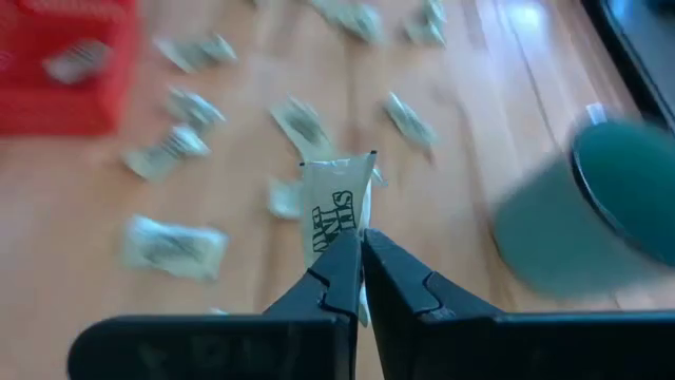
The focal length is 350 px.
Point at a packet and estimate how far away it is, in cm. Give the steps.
Position in the image: (174, 248)
Opposite edges: (125, 240), (223, 257)
Size in the image = sqrt((223 - 125)^2 + (257 - 240)^2) = 99 px
Real size ≈ 6.1 cm
Depth = focal length * real size / size in the image = 350 * 6.1 / 99 = 21.6 cm
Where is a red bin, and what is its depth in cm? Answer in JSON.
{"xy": [47, 107], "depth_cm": 20.5}
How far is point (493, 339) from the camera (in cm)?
3.9
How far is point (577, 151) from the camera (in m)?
0.200
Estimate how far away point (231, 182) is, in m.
0.251
